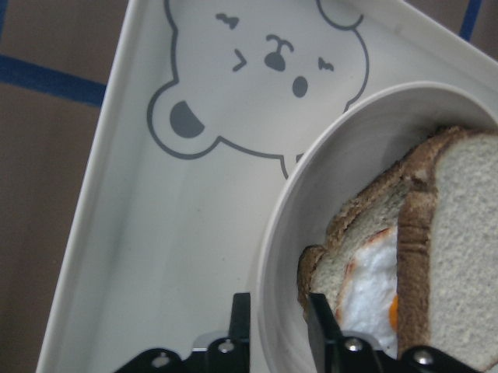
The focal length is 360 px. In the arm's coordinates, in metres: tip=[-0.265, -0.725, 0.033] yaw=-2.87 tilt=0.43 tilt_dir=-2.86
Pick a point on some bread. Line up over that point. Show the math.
Bread: at (438, 193)
Where the gripper would land: (263, 304)
Offset right in the image ~ 0.087 m
Offset up in the image ~ 0.049 m
Image right, in the arm's axes = (cos(yaw), sin(yaw)) = (cos(-2.87), sin(-2.87)) = (-0.963, -0.268)
Image up, in the arm's axes = (-sin(yaw), cos(yaw)) = (0.268, -0.963)
Move = offset right * image right + offset up * image up = 0.087 * (-0.963, -0.268) + 0.049 * (0.268, -0.963) = (-0.071, -0.071) m
Goal = tip + move = (-0.265, -0.725) + (-0.071, -0.071) = (-0.336, -0.796) m
Length of the move = sqrt((-0.071)**2 + (-0.071)**2) = 0.100 m
Lined up to begin with (within 0.02 m)? 0.100 >= 0.02, so no
